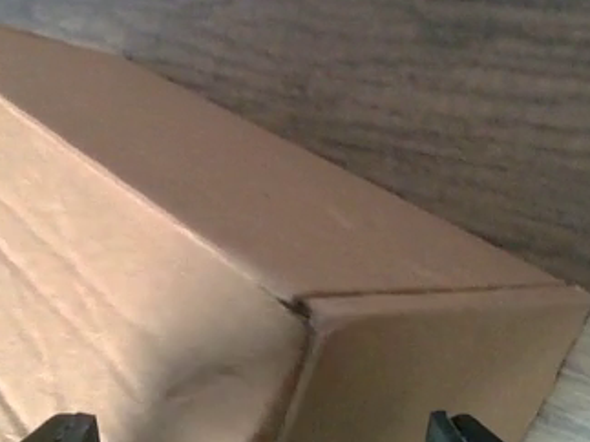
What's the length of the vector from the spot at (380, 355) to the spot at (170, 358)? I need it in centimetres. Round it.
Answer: 3
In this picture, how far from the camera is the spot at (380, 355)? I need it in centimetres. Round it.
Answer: 10
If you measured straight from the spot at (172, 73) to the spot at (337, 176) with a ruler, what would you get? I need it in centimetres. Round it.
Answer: 9
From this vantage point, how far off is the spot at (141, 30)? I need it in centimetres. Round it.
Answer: 25
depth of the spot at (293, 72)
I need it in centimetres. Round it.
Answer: 21
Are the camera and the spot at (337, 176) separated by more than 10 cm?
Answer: Yes.
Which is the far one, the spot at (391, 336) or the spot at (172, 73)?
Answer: spot at (172, 73)
